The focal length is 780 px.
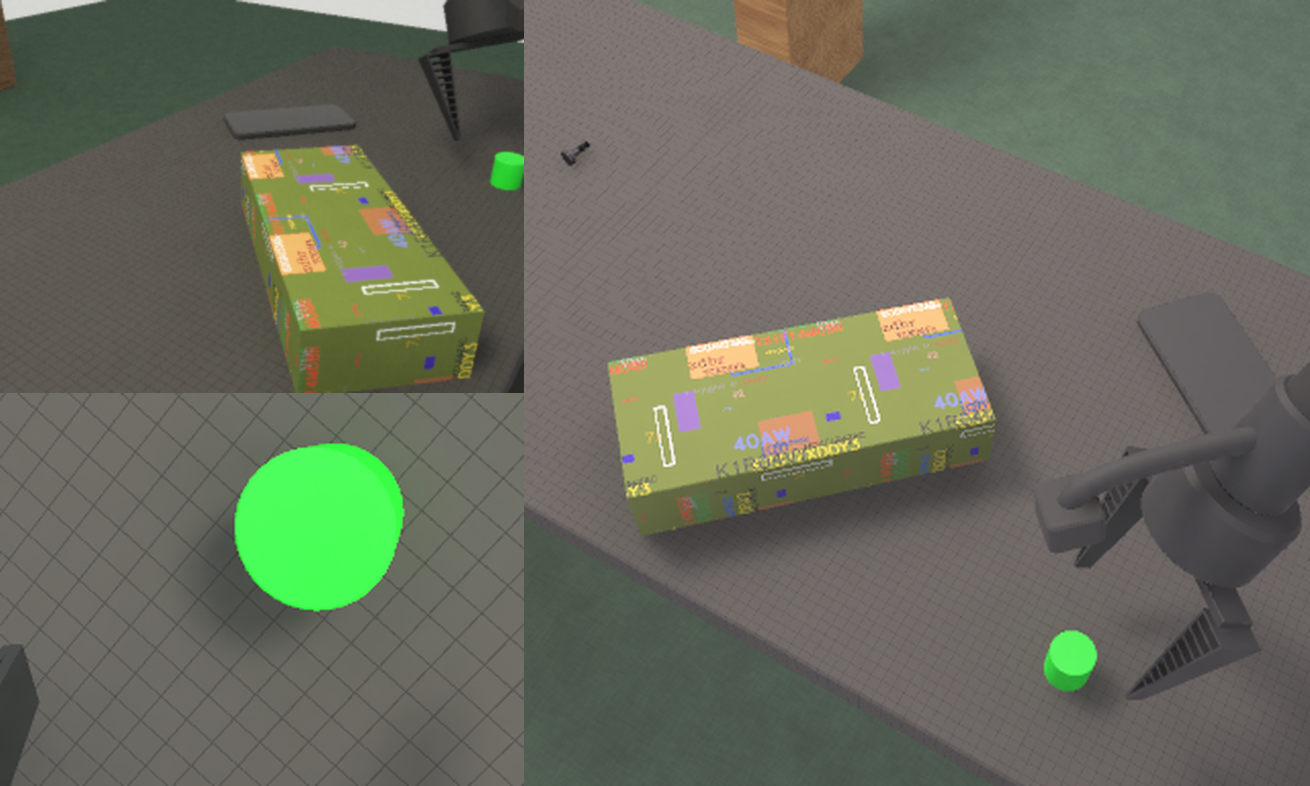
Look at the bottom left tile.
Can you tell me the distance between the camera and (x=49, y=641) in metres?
0.19

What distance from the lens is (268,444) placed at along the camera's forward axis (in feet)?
0.56

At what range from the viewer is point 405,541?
16.8cm

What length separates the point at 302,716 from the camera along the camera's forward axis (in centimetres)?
18.1

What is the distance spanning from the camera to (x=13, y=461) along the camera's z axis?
18.4 centimetres

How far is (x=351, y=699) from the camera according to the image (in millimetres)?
178
